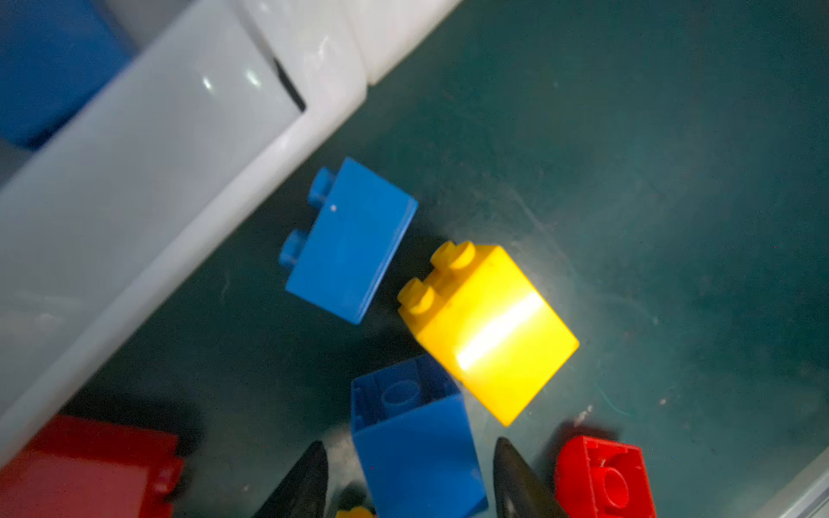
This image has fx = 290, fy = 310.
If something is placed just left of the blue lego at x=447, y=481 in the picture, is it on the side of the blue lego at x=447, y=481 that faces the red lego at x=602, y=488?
no
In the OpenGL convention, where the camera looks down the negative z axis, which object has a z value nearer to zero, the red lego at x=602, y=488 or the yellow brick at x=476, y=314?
the yellow brick
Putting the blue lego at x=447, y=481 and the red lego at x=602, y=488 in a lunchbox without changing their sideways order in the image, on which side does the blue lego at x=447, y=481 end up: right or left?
left
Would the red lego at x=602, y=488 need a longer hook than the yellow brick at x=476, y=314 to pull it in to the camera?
yes
